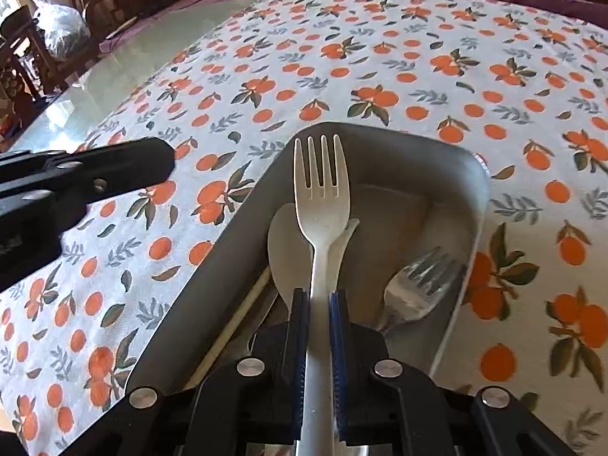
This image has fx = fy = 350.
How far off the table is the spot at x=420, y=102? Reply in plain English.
The spot at x=420, y=102 is 0.0 cm above the table.
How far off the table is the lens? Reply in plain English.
The camera is 18.6 cm above the table.
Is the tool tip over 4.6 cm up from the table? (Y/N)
Y.
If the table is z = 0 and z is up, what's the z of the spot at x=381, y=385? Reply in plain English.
Measured up from the table, the spot at x=381, y=385 is at 10.2 cm.
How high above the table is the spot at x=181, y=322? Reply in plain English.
Measured up from the table, the spot at x=181, y=322 is at 4.4 cm.
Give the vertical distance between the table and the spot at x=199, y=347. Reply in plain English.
The spot at x=199, y=347 is 2.4 cm above the table.
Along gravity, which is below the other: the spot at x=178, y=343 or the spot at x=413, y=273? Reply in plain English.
The one that's lower is the spot at x=413, y=273.
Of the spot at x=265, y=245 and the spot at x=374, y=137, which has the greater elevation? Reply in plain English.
Of the spot at x=265, y=245 and the spot at x=374, y=137, the spot at x=374, y=137 is higher.
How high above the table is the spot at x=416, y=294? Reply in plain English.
The spot at x=416, y=294 is 1.8 cm above the table.
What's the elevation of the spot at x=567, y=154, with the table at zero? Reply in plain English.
Relative to the table, the height of the spot at x=567, y=154 is 0.0 cm.
